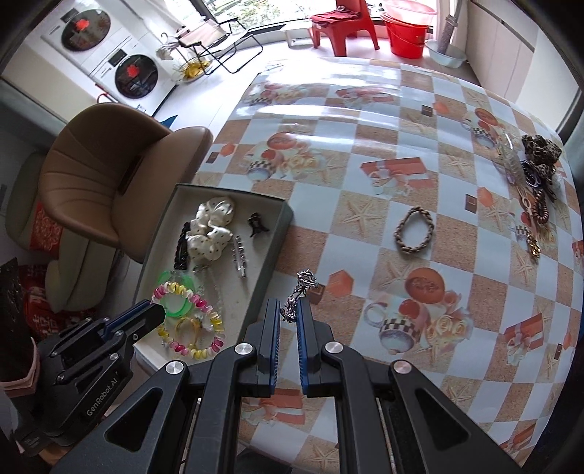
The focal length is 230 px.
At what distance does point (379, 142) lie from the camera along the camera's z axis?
286mm

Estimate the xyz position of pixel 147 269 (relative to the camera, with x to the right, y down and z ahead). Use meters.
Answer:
(-0.232, 0.034, 0.325)

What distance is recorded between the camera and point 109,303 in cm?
118.9

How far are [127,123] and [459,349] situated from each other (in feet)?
3.52

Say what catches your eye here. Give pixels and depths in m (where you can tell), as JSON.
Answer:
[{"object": "box", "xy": [283, 218], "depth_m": 0.272}, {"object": "braided brown bracelet", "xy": [414, 229]}]

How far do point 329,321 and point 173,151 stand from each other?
0.70m

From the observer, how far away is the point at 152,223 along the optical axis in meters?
0.56

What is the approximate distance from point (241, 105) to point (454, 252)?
1.535 feet

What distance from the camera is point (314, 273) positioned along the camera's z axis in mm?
270

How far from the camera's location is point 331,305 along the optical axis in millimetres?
254

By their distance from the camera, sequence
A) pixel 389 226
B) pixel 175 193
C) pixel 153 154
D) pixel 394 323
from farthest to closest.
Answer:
pixel 153 154 > pixel 175 193 > pixel 389 226 > pixel 394 323

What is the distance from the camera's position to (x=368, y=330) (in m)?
0.23

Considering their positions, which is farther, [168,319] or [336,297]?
[168,319]

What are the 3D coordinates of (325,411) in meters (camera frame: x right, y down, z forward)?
(0.048, 0.197, 0.219)

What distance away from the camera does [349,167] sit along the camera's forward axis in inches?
11.48

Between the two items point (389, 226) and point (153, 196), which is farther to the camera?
point (153, 196)

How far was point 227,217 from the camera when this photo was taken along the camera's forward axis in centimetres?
30.4

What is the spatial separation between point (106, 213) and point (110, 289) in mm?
865
